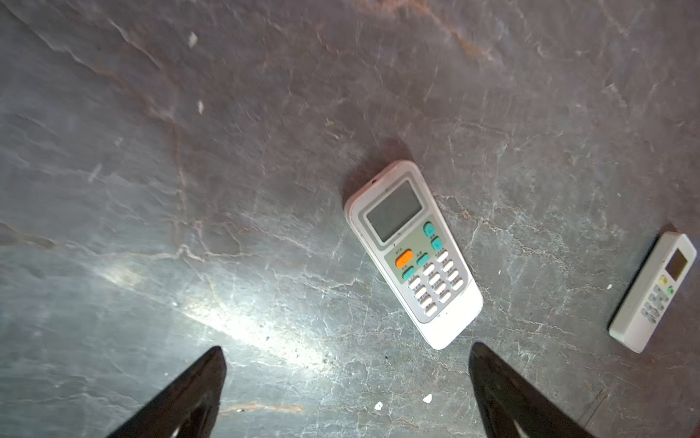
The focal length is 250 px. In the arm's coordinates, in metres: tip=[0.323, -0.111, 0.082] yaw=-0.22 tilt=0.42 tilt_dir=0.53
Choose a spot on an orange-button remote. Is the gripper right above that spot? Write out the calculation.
Orange-button remote: pixel (413, 254)
Where the gripper would land: (309, 279)
Error right in the picture: about 0.068 m
Error up in the picture: about 0.014 m
Picture right, in the arm's axes = (cos(yaw), sin(yaw)) = (cos(-0.22), sin(-0.22)) = (0.976, -0.218)
Picture up, in the arm's axes = (-sin(yaw), cos(yaw)) = (0.218, 0.976)
Move = error right * picture right + error up * picture up = 0.068 * (0.976, -0.218) + 0.014 * (0.218, 0.976) = (0.069, -0.001) m
New position = tip + move = (0.323, -0.111) + (0.069, -0.001) = (0.392, -0.112) m
Distance to move = sqrt(0.069^2 + (-0.001)^2) = 0.069 m
Lined up (within 0.02 m)? 0.069 >= 0.02, so no
